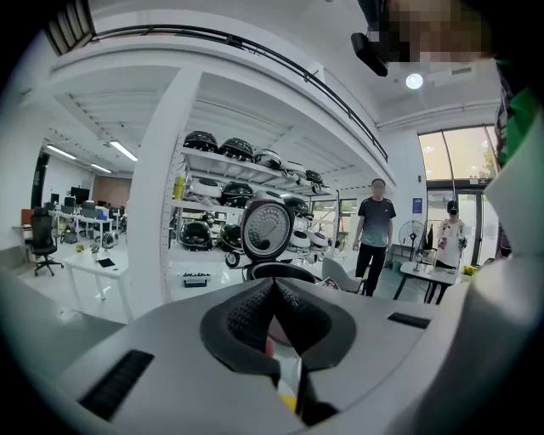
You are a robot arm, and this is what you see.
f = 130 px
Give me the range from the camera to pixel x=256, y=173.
Its depth is about 139 cm.
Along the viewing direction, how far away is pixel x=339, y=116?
Around 142 cm.
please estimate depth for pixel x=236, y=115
Maybe 163 cm.
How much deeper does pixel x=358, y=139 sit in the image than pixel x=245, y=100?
67 cm farther.
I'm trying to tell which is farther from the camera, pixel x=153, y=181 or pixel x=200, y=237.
Probably pixel x=200, y=237.
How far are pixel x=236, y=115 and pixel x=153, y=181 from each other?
Around 164 cm, point to point.
